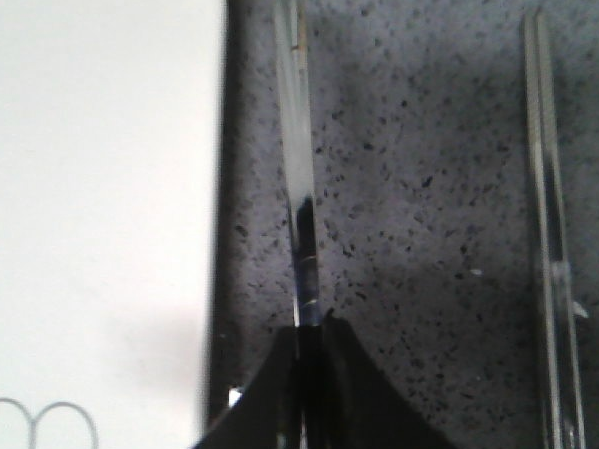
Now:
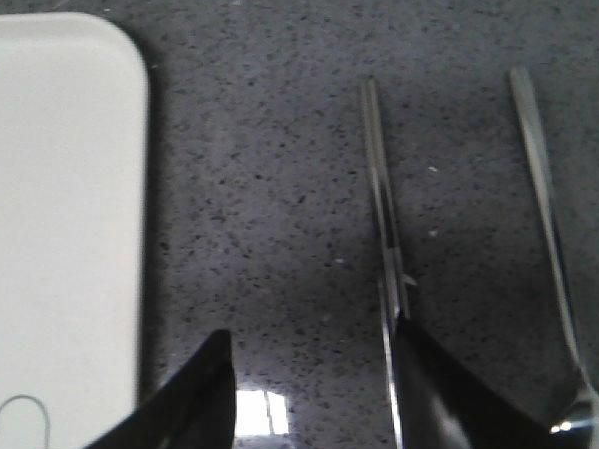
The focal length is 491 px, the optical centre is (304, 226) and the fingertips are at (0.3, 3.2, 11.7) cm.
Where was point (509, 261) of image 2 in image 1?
out of view
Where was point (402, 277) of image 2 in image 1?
[570, 304]
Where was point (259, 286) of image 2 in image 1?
[363, 296]
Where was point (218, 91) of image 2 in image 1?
[319, 22]
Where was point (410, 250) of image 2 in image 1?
[582, 267]
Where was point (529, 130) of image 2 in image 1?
out of view
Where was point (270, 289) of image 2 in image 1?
[378, 301]
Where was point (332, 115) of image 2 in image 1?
[479, 63]
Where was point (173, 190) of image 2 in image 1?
[254, 157]
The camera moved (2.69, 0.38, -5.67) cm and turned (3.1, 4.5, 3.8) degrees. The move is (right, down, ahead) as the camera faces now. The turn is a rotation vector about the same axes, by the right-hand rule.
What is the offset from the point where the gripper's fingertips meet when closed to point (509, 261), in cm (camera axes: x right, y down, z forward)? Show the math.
Match in image 1: out of view, so can't triangulate
Depth by eye: about 21.0 cm
Right of the camera = (x - centre x) * depth / focal length = (509 - 304) * 21.0 / 491 = 8.8 cm
Down from the camera = (y - centre y) * depth / focal length = (261 - 226) * 21.0 / 491 = 1.5 cm
Offset = (right, down, depth) - fingertips = (8.8, 1.5, 21.0) - (0.3, 3.2, 11.7) = (8.5, -1.7, 9.3) cm
Between the fingers? no
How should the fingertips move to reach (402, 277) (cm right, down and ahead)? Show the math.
Match in image 1: (570, 304)
Lens distortion: small
With the camera's turn undone = (570, 304) rotated by (-3.1, -4.5, -3.8) degrees = (529, 312)
Disparity in x = 529 - 402 = 127 px
Pixels from centre = 529 - 304 = 225 px
Depth = (focal length * move right - pixels from centre * move ahead) / disparity = (491 * 2.69 - 225 * (-5.67)) / 127 = (1320.79 - (-1275.75)) / 127 = 2596.54 / 127 = 20.4 cm
Right of the camera = (x - centre x) * depth / focal length = (402 - 304) * 20.4 / 491 = 4.1 cm
Down from the camera = (y - centre y) * depth / focal length = (277 - 226) * 20.4 / 491 = 2.1 cm
Offset = (right, down, depth) - fingertips = (4.1, 2.1, 20.4) - (0.3, 3.2, 11.7) = (3.8, -1.1, 8.7) cm
Between the fingers? no
